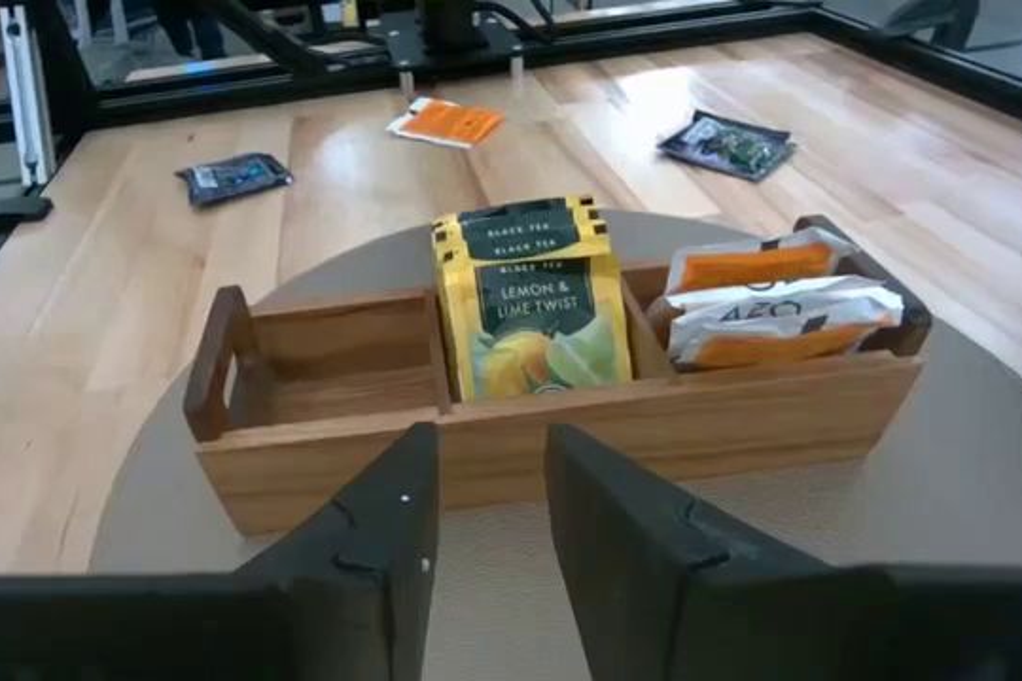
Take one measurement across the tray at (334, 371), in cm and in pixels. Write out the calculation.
Physical size ≈ 24.0 cm
Edges: (186, 414), (919, 367)
Size in the image = sqrt((919 - 186)^2 + (414 - 367)^2) = 735 px
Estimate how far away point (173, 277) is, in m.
0.372
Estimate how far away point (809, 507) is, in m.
0.219
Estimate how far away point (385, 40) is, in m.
0.630
